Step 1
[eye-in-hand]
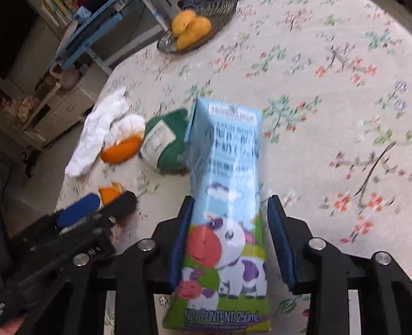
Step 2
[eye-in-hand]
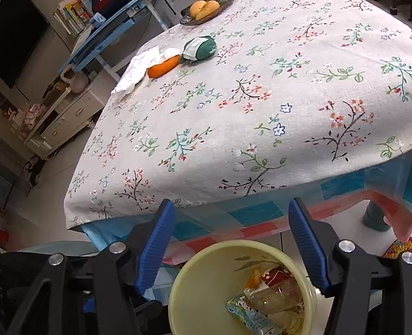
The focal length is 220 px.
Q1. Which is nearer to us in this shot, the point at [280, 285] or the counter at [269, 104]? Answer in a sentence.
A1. The counter at [269, 104] is closer to the camera.

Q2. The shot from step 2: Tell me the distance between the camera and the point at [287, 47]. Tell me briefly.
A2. Somewhere near 19.8 cm.

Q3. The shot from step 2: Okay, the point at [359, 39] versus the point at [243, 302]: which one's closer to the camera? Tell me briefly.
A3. The point at [359, 39].

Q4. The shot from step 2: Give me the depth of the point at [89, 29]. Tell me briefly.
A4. 106.7 cm from the camera.

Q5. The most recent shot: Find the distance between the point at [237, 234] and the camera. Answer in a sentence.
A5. The point at [237, 234] sits about 31.9 cm away.

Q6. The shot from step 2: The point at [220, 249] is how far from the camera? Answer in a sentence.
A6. It's roughly 32.1 cm from the lens.

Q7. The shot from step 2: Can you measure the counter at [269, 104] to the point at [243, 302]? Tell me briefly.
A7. roughly 38.1 cm

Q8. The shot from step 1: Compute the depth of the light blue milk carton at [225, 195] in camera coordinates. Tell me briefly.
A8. About 10.8 cm.

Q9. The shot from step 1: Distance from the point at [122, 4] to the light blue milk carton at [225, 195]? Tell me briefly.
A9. Approximately 108.4 cm.

